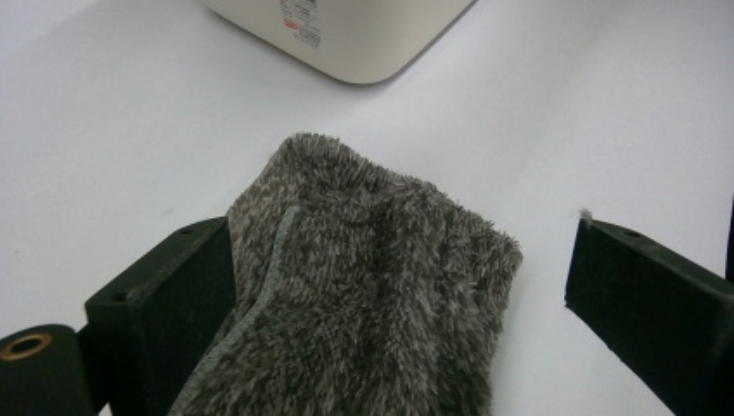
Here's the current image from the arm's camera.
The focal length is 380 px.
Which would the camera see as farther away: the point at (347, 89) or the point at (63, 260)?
the point at (347, 89)
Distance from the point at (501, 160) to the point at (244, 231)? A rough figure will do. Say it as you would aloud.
fourteen centimetres
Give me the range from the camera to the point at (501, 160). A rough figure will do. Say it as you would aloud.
twenty-one centimetres
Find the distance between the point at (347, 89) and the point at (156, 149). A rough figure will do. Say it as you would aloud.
twelve centimetres
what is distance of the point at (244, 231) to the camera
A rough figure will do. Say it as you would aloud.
seventeen centimetres
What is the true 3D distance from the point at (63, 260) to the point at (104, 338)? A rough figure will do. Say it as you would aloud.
sixteen centimetres
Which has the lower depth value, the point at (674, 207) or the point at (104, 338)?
the point at (104, 338)
